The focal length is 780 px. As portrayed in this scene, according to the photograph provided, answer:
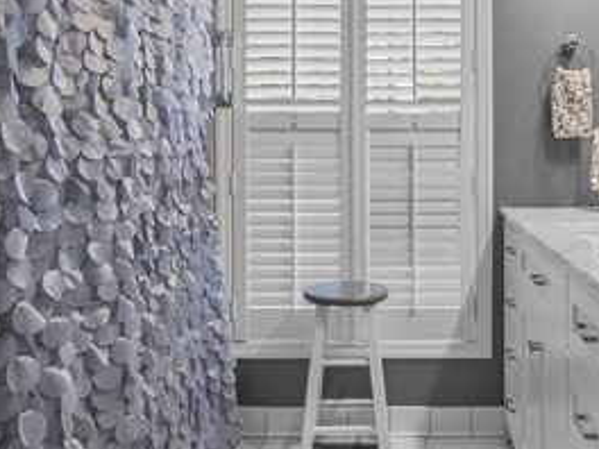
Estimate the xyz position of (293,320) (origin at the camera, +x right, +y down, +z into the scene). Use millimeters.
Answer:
(-9, 376, 3162)

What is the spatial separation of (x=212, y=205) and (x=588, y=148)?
4.80 ft

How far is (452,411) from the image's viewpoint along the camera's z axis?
10.2 feet

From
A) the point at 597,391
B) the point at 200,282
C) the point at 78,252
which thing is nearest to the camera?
the point at 597,391

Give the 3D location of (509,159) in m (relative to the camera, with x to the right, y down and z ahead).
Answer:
(0.84, -0.26, 2.99)

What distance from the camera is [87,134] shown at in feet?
5.85

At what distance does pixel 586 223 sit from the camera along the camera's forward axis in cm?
250

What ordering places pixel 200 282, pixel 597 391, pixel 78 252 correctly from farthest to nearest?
1. pixel 200 282
2. pixel 78 252
3. pixel 597 391

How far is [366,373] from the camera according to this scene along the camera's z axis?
3.16 meters

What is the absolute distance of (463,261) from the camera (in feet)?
9.96

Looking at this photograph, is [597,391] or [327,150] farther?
[327,150]

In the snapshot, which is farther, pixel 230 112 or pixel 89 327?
pixel 230 112

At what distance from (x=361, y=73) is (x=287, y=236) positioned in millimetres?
709

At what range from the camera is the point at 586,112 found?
2845mm

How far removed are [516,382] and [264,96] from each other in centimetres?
144

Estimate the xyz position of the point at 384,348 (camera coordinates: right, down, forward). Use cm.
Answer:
(35, 49, 312)

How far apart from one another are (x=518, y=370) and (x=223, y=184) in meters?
1.34

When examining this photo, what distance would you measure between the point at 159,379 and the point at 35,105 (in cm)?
95

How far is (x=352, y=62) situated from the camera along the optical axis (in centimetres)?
300

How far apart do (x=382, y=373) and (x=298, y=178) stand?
82 centimetres

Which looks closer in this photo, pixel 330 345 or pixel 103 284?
pixel 103 284

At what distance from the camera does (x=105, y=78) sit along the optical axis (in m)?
1.89

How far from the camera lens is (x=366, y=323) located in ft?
9.24
